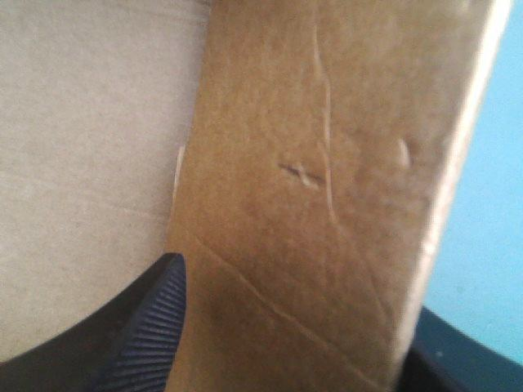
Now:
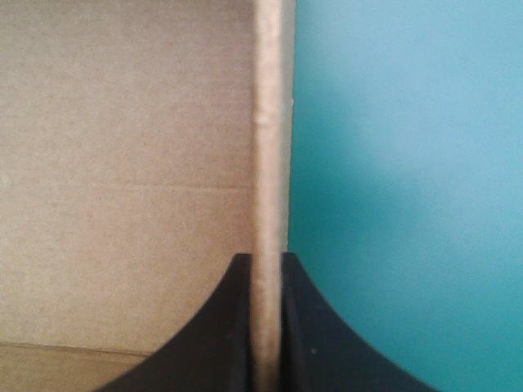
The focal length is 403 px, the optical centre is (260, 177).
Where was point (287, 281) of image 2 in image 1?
on the gripper
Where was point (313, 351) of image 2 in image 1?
on the gripper
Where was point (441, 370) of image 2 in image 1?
out of view
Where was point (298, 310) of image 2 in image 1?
on the gripper
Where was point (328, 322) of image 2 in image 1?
on the gripper
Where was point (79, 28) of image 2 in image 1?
out of view
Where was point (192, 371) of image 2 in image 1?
on the gripper
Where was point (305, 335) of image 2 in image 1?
on the gripper
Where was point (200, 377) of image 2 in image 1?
on the gripper
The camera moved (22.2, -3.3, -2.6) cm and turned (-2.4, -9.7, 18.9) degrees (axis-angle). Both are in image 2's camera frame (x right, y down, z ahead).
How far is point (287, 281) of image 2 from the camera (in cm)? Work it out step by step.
Same point in image 1: it moves with the camera, so can't triangulate
Depth by eye ≈ 10.0 cm
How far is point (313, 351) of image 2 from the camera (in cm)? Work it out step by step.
Same point in image 1: it moves with the camera, so can't triangulate
Depth by eye ≈ 7.2 cm
